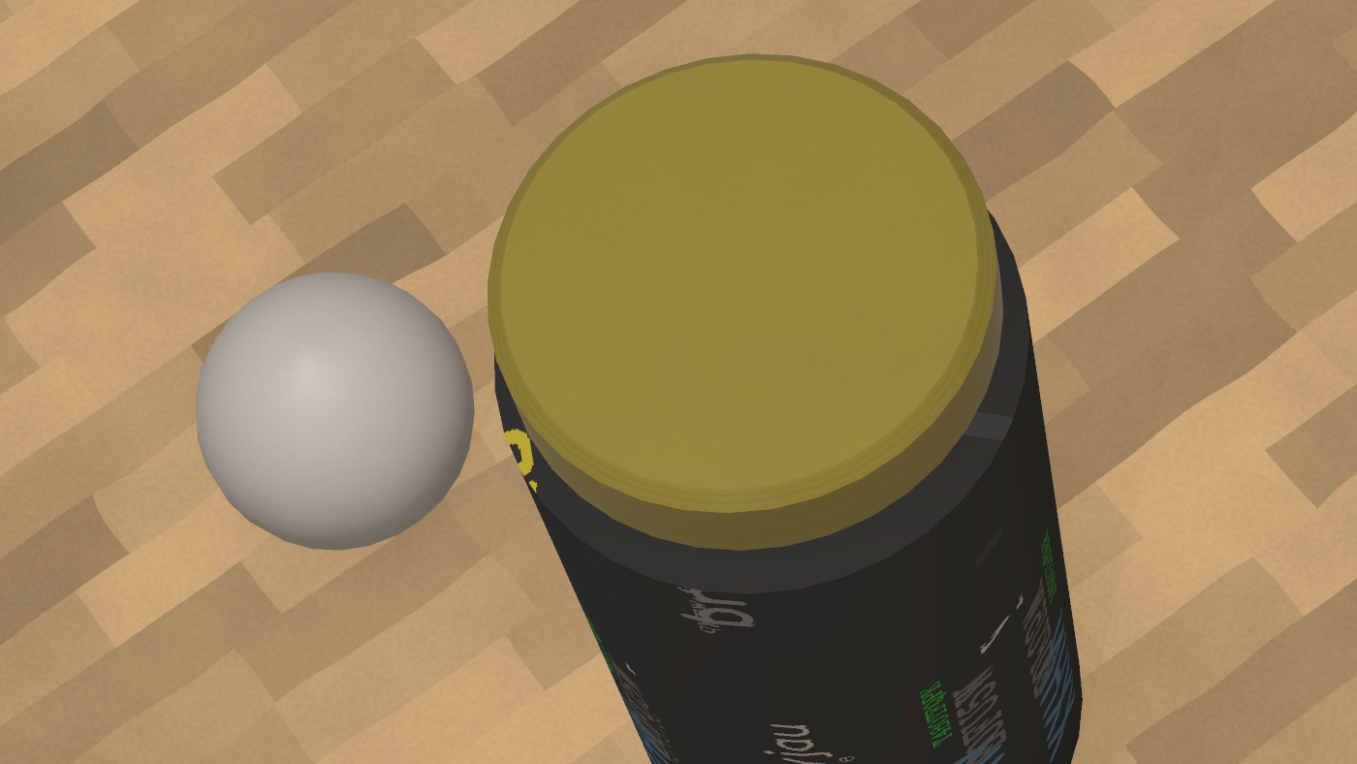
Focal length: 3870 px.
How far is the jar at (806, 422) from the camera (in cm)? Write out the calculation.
True size ≈ 6.4 cm
Opposite edges: (517, 465), (1038, 389)
Size in pixels = sqrt((1038 - 517)^2 + (465 - 389)^2) = 527 px
Depth = focal length * true size / size in pixels = 3870 * 6.4 / 527 = 47.0 cm
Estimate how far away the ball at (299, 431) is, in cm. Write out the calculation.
True size ≈ 4.2 cm
Opposite edges: (217, 484), (452, 336)
Size in pixels = sqrt((452 - 217)^2 + (484 - 336)^2) = 278 px
Depth = focal length * true size / size in pixels = 3870 * 4.2 / 278 = 58.5 cm
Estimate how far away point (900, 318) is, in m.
0.446
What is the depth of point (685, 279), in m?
0.453
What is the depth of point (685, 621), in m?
0.469
